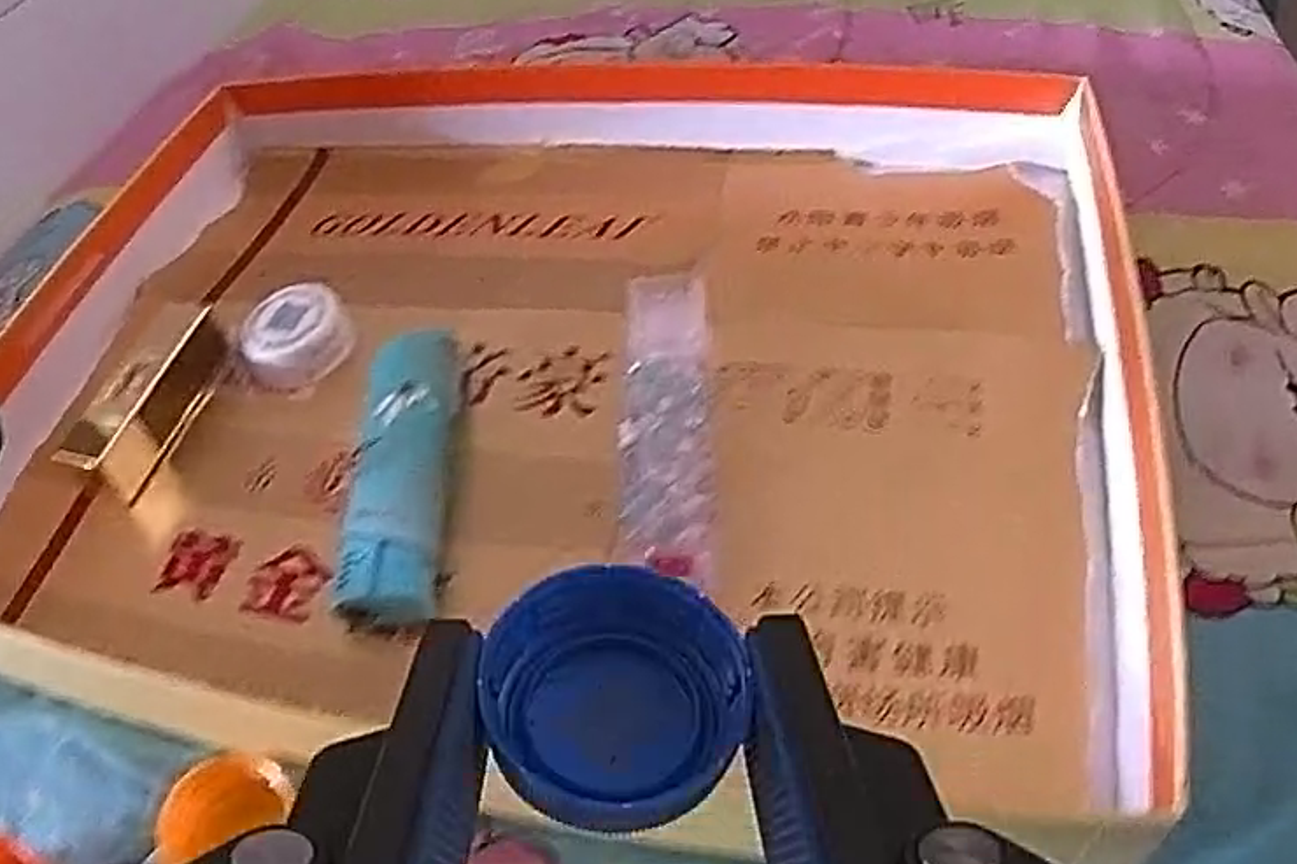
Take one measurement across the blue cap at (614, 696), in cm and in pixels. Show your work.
Actual size ≈ 3.0 cm
Edge pixels: (614, 566), (614, 831)
Size in the image = 831 − 566 = 265 px
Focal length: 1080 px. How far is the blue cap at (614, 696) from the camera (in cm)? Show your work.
Distance = focal length × actual size / size in the image = 1080 × 3.0 / 265 = 12.2 cm
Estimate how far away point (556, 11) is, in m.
0.45
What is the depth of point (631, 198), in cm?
33.0
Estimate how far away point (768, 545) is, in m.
0.23
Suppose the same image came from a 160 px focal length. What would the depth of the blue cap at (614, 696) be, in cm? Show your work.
Distance = focal length × actual size / size in the image = 160 × 3.0 / 265 = 1.8 cm
